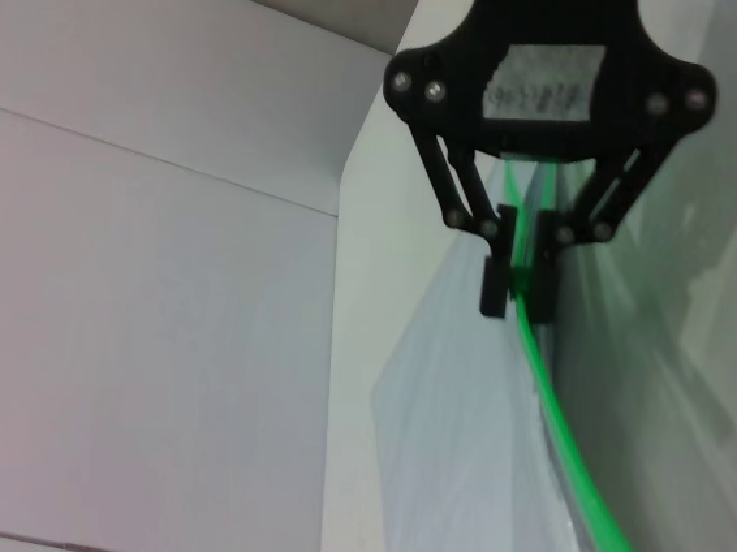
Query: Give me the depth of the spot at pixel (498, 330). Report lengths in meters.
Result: 0.369 m
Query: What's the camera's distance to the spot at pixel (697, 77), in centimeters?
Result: 19.9 cm
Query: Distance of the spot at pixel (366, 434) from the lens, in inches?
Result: 20.7 in
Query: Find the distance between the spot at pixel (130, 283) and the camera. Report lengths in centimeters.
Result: 64.1 cm
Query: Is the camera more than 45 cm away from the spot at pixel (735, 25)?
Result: nope
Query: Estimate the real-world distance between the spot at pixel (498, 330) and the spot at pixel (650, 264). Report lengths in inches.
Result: 4.3 in
